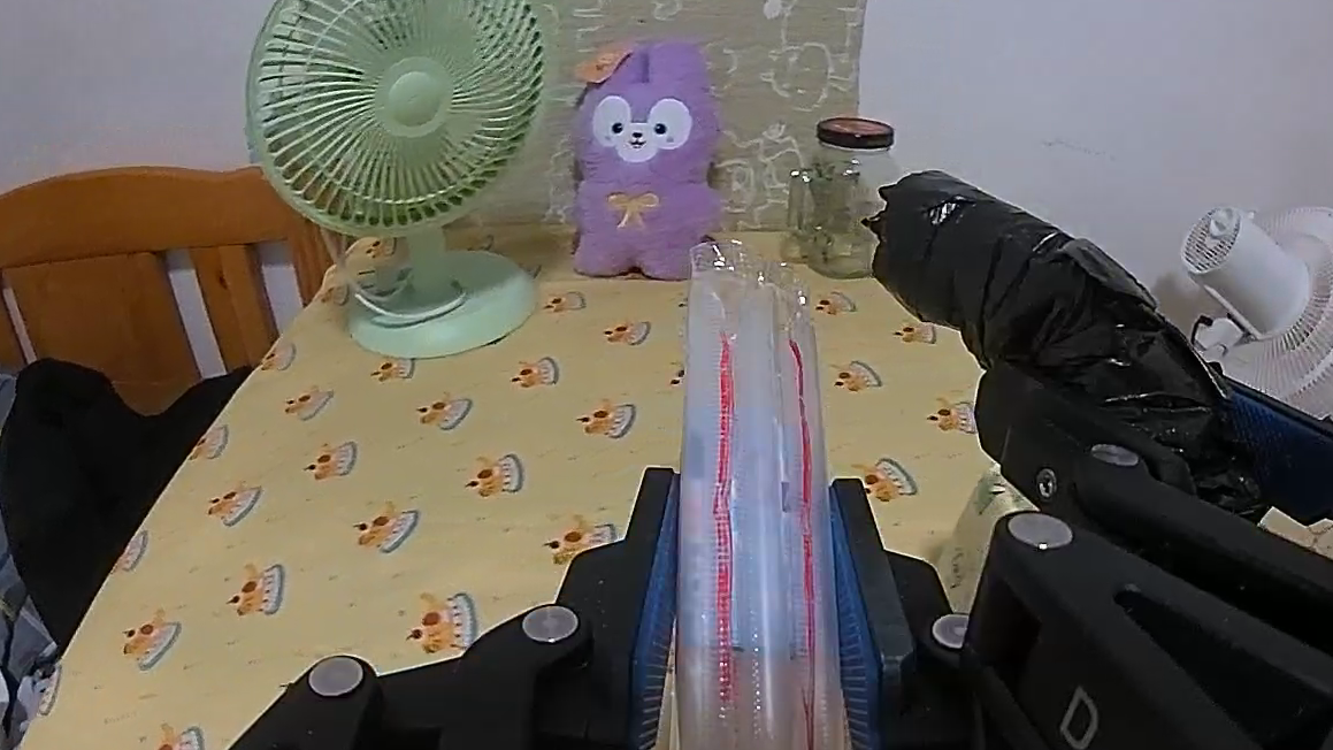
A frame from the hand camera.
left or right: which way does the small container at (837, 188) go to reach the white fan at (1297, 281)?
Right.
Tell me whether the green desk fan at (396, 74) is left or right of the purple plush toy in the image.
Left.
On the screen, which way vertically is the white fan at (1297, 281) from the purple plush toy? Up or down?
Down.
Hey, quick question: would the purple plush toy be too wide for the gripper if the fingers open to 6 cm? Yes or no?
Yes.
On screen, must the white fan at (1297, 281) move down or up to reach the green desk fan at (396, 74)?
Up.
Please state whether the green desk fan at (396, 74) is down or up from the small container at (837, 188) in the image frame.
Up.
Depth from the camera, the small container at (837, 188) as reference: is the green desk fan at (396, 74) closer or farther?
Closer.
